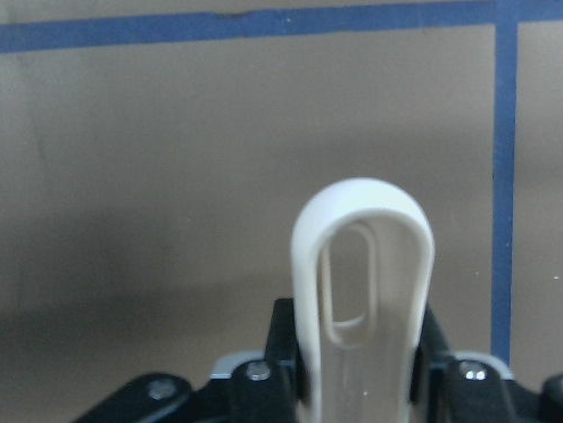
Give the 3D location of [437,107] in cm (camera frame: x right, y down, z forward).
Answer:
(6.4, -4.3, 21.3)

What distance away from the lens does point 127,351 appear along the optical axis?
0.733ft

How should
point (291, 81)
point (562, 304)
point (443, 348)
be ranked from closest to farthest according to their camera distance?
point (443, 348) → point (291, 81) → point (562, 304)

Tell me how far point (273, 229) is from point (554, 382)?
133mm

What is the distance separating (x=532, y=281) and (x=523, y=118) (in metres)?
0.07

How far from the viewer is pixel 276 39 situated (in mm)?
204

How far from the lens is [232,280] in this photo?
0.725 feet

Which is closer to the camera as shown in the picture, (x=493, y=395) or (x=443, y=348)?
(x=493, y=395)

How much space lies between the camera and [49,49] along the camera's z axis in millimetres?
199

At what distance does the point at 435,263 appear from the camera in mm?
226

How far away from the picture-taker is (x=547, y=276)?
9.10 inches

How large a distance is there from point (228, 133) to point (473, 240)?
114mm

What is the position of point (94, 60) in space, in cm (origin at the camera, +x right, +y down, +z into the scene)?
(-7.0, -5.6, 20.1)

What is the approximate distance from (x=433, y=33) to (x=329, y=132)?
57 millimetres

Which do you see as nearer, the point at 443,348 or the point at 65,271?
the point at 443,348

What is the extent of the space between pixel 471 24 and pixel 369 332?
13.5cm

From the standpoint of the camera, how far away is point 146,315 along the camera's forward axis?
22.1 cm

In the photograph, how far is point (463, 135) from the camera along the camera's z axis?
0.709 ft

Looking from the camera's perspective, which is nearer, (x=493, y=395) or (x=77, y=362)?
(x=493, y=395)

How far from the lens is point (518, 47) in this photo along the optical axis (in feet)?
0.69

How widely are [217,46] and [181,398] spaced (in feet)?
0.47

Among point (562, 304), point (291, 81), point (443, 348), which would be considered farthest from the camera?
point (562, 304)

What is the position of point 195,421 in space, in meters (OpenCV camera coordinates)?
(-0.017, 0.041, 0.104)
